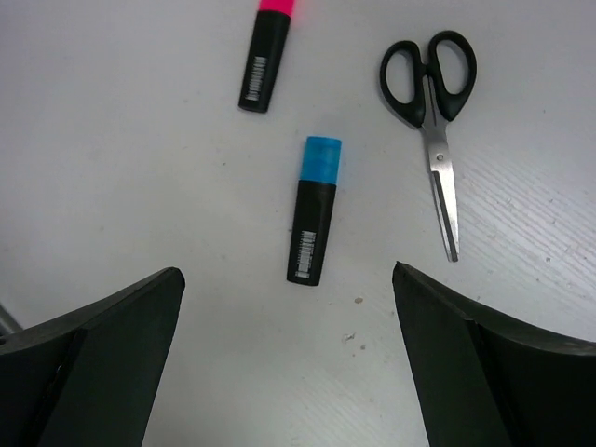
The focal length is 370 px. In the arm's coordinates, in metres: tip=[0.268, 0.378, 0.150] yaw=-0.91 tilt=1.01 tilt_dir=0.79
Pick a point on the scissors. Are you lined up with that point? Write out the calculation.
Scissors: at (431, 95)
Spot straight below the gripper: (327, 273)
Offset right in the picture ≈ 0.077 m
Offset up in the picture ≈ 0.122 m
Picture right, in the arm's axes = (cos(yaw), sin(yaw)) = (cos(-0.91), sin(-0.91)) = (0.614, -0.790)
Picture up, in the arm's axes = (-sin(yaw), cos(yaw)) = (0.790, 0.614)
Move = offset right × picture right + offset up × picture up = 0.077 × (0.614, -0.790) + 0.122 × (0.790, 0.614) = (0.144, 0.014) m
Goal = tip + move = (0.268, 0.378) + (0.144, 0.014) = (0.412, 0.392) m
Distance to move = √(0.144² + 0.014²) = 0.145 m
Lined up (within 0.02 m)? 0.145 ≥ 0.02, so no
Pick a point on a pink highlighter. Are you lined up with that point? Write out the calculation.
Pink highlighter: at (272, 23)
Spot straight below the gripper: (327, 273)
Offset right in the picture ≈ -0.034 m
Offset up in the picture ≈ 0.184 m
Picture right, in the arm's axes = (cos(yaw), sin(yaw)) = (cos(-0.91), sin(-0.91)) = (0.614, -0.790)
Picture up, in the arm's axes = (-sin(yaw), cos(yaw)) = (0.790, 0.614)
Move = offset right × picture right + offset up × picture up = -0.034 × (0.614, -0.790) + 0.184 × (0.790, 0.614) = (0.124, 0.140) m
Goal = tip + move = (0.268, 0.378) + (0.124, 0.140) = (0.392, 0.518) m
Distance to move = √(0.124² + 0.140²) = 0.187 m
Lined up (within 0.02 m)? 0.187 ≥ 0.02, so no
